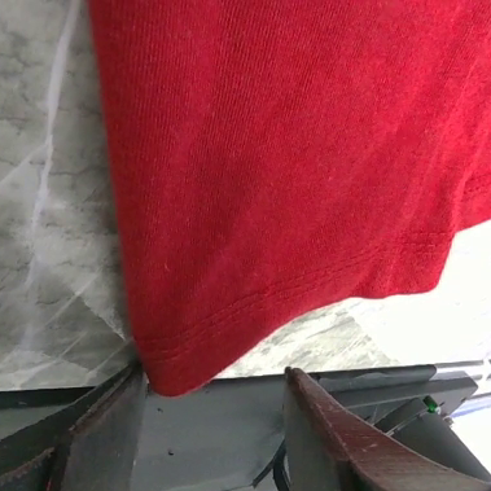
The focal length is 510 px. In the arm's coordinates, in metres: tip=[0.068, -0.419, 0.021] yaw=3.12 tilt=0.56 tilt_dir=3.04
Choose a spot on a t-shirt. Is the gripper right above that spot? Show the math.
T-shirt: at (310, 170)
Going straight down, the gripper lands at: (209, 374)
Offset right in the picture ≈ 0.033 m
Offset up in the picture ≈ 0.056 m
Picture right, in the arm's axes = (cos(yaw), sin(yaw)) = (cos(3.12), sin(3.12)) = (-1.000, 0.022)
Picture up, in the arm's axes = (-sin(yaw), cos(yaw)) = (-0.022, -1.000)
Move = offset right * picture right + offset up * picture up = 0.033 * (-1.000, 0.022) + 0.056 * (-0.022, -1.000) = (-0.034, -0.055) m
Goal = tip + move = (0.068, -0.419) + (-0.034, -0.055) = (0.034, -0.474) m
Length of the move = sqrt((-0.034)^2 + (-0.055)^2) = 0.065 m
Lined up (within 0.02 m)? 0.065 >= 0.02, so no
